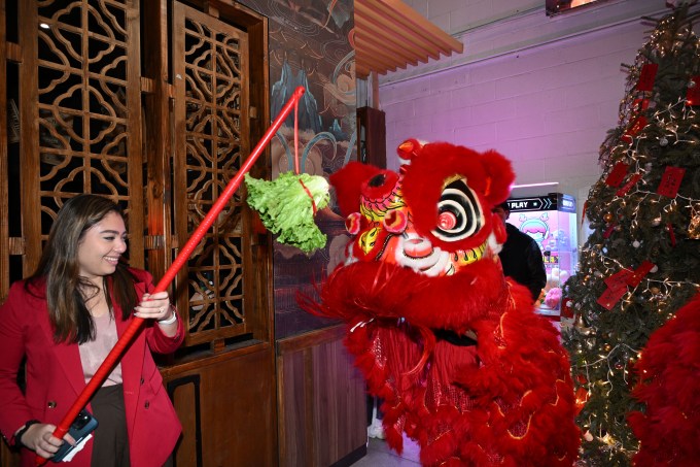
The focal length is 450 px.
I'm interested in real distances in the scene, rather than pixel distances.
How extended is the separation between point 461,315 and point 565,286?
5.84ft

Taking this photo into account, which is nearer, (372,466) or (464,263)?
(464,263)

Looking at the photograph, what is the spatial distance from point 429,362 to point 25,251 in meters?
1.50

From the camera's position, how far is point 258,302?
2.47 metres

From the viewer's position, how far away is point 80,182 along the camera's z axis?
96.3 inches

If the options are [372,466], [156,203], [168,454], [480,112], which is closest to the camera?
[168,454]

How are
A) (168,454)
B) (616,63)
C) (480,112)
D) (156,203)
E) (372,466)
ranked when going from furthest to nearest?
(480,112) → (616,63) → (372,466) → (156,203) → (168,454)

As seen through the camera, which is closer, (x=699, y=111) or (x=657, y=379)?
(x=657, y=379)

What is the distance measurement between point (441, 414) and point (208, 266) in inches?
52.9

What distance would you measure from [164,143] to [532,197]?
3268 millimetres

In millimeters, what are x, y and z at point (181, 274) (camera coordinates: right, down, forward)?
(-773, 189, 2084)

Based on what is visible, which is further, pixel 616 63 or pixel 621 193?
pixel 616 63

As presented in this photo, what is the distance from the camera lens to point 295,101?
1.26m

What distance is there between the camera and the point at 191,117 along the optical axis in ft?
7.10

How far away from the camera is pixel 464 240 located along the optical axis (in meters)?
1.36

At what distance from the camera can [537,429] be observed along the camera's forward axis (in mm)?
1416

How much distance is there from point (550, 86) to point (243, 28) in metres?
3.07

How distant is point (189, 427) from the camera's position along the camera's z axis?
2.08 m

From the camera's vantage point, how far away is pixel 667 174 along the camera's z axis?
7.26 ft

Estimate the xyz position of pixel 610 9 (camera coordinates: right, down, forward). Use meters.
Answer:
(2.24, -1.92, 3.90)

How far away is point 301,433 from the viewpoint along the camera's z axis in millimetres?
2617

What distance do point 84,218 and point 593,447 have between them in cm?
262

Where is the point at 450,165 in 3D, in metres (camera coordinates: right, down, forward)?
(0.30, -0.20, 1.34)
